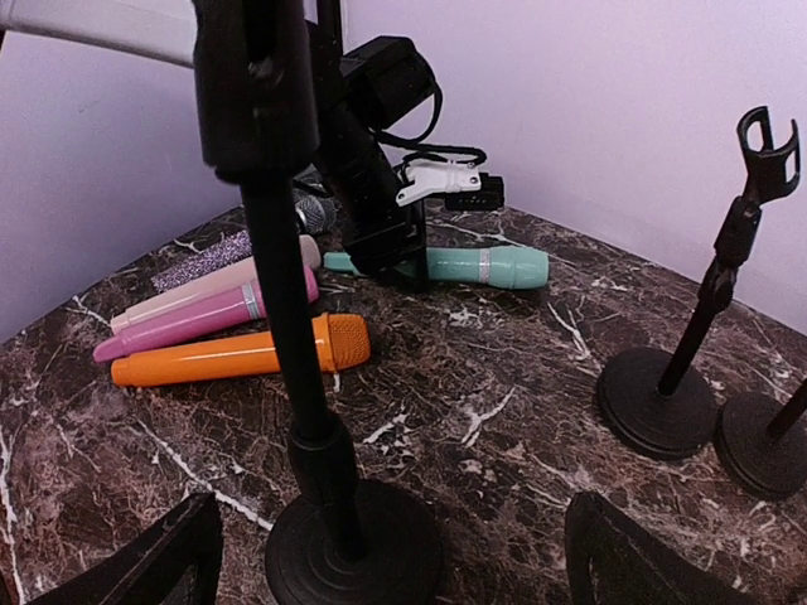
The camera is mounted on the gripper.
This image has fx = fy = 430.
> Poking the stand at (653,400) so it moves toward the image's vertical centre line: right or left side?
right
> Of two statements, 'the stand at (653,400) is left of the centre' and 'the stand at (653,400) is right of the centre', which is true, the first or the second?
the second
